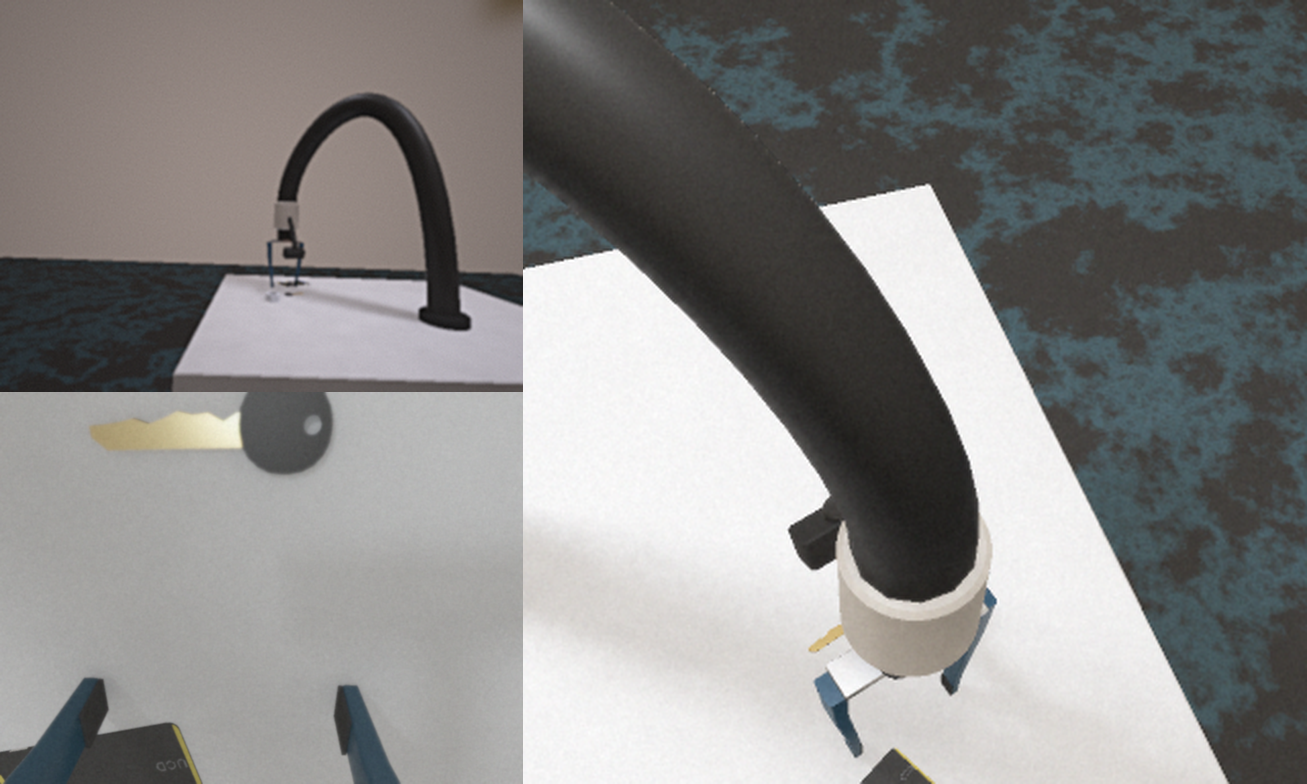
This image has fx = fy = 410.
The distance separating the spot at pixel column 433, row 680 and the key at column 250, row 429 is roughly 8.6 cm.
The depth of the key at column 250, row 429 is 8.6 cm.
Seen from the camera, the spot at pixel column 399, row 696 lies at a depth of 12.1 cm.
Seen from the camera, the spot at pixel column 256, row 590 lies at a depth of 10.6 cm.
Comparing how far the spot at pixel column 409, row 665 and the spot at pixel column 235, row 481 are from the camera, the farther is the spot at pixel column 409, row 665.
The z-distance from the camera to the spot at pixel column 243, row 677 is 11.8 cm.
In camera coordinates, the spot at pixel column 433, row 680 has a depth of 11.9 cm.
